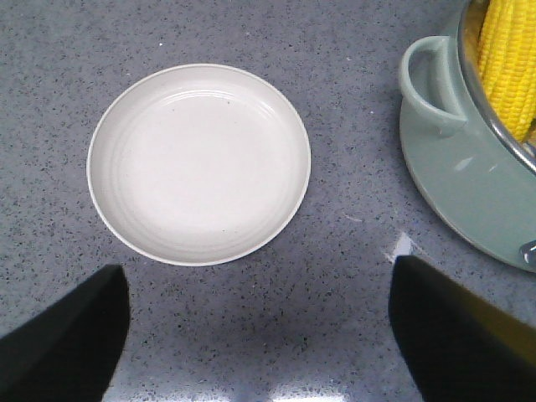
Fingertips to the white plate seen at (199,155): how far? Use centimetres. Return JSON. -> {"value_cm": 27.7}
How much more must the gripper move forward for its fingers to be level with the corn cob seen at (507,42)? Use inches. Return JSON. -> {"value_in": 7.9}
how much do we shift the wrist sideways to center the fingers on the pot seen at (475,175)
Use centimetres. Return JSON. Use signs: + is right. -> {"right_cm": 15.3}
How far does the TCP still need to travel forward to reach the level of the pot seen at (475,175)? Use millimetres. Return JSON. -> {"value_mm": 169}
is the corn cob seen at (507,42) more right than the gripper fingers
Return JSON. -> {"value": true}
